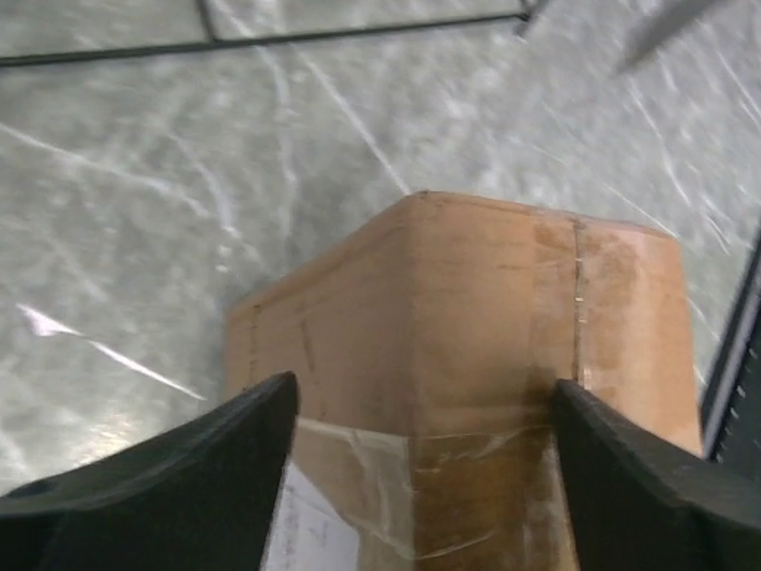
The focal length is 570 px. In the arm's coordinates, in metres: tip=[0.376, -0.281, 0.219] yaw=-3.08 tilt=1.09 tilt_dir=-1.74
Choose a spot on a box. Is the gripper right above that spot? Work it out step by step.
Box: pixel (428, 335)
Going straight down, the gripper lands at: (422, 391)
Gap right in the image ≈ -0.006 m
Gap up in the image ≈ 0.011 m
Image right, in the arm's axes = (cos(yaw), sin(yaw)) = (cos(-3.08), sin(-3.08)) = (-0.998, -0.062)
Image up, in the arm's axes = (-sin(yaw), cos(yaw)) = (0.062, -0.998)
Move = gap right × image right + gap up × image up = -0.006 × (-0.998, -0.062) + 0.011 × (0.062, -0.998) = (0.007, -0.011) m
New position = tip + move = (0.376, -0.281) + (0.007, -0.011) = (0.383, -0.292) m
Length of the move = √(0.007² + (-0.011)²) = 0.013 m
Lined up (within 0.02 m)? 0.013 < 0.02, so yes
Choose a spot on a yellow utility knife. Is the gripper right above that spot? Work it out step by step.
Yellow utility knife: pixel (672, 24)
Going straight down, the gripper lands at: (422, 391)
Gap right in the image ≈ 0.041 m
Gap up in the image ≈ 0.084 m
Image right, in the arm's axes = (cos(yaw), sin(yaw)) = (cos(-3.08), sin(-3.08)) = (-0.998, -0.062)
Image up, in the arm's axes = (-sin(yaw), cos(yaw)) = (0.062, -0.998)
Move = gap right × image right + gap up × image up = 0.041 × (-0.998, -0.062) + 0.084 × (0.062, -0.998) = (-0.036, -0.086) m
New position = tip + move = (0.376, -0.281) + (-0.036, -0.086) = (0.340, -0.367) m
Length of the move = √((-0.036)² + (-0.086)²) = 0.093 m
Lined up (within 0.02 m)? 0.093 ≥ 0.02, so no
